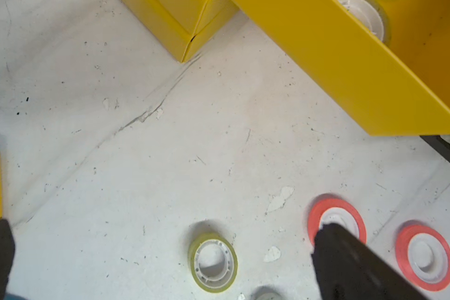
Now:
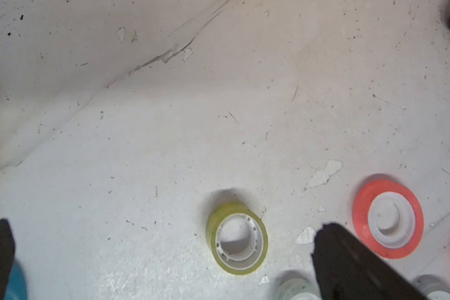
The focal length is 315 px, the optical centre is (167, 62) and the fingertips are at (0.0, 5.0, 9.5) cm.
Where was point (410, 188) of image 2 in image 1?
[351, 203]
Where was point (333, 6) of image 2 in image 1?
[270, 62]
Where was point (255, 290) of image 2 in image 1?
out of view
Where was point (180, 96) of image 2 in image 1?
[157, 147]
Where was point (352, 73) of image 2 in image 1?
[292, 113]
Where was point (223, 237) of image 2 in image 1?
[202, 263]
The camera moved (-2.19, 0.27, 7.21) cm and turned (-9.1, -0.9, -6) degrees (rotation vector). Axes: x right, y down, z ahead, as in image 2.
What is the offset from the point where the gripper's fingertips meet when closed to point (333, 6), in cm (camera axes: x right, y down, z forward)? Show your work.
In image 1: (270, 62)
Lens distortion: small
With the camera's turn undone = (270, 62) rotated by (9.1, 0.9, 6) degrees = (279, 23)
Parallax in x = 279 − 333 = -54 px
Pixels from centre = 279 − 167 = 112 px
Depth = (focal length × move right − pixels from centre × move ahead) / parallax = (315 × (-2.19) − 112 × 7.21) / (-54) = (-689.85 − 807.52) / (-54) = -1497.37 / (-54) = 27.7 cm
Right of the camera ≈ 14.6 cm
Down from the camera ≈ -4.6 cm
Offset = (right, down, depth) − fingertips = (14.6, -4.6, 27.7) − (0.0, 5.0, 9.5) = (14.6, -9.6, 18.2) cm
Would closing now pinch that exact spot? no
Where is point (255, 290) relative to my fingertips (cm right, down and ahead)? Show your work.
In image 1: out of view, so can't triangulate
Depth by eye ≈ 23.9 cm
Right of the camera ≈ 6.7 cm
Down from the camera ≈ 16.2 cm
Offset = (right, down, depth) − fingertips = (6.7, 16.2, 23.9) − (0.0, 5.0, 9.5) = (6.7, 11.2, 14.4) cm
Would closing now pinch that exact spot? no
